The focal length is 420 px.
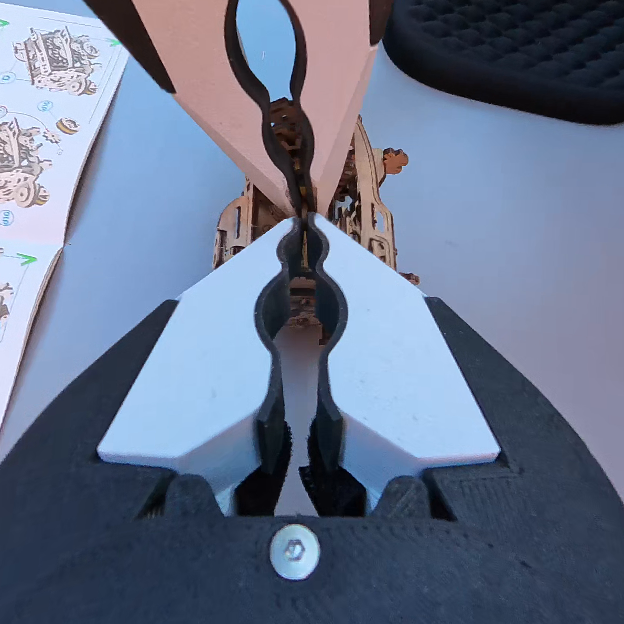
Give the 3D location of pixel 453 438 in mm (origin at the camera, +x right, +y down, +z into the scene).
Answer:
(22, 19, 70)

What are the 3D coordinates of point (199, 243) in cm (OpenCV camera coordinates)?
(-5.9, -3.8, 21.8)

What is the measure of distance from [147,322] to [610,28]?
348 mm

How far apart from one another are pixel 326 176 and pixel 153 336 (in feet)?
0.26

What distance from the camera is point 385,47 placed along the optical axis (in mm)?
259

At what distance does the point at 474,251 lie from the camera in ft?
0.77

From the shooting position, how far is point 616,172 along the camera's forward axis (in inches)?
10.12

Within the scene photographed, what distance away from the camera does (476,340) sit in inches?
3.41

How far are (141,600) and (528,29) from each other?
33.8 cm

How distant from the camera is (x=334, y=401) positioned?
2.97 inches

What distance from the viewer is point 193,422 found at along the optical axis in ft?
0.24

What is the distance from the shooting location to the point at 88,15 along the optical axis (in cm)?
24.2

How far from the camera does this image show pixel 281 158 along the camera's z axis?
0.442 feet

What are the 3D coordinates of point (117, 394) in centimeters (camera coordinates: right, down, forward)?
(-3.4, 1.4, 7.6)

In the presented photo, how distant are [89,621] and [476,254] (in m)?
0.23

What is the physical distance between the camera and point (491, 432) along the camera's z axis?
0.07m

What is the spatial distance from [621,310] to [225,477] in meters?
0.25
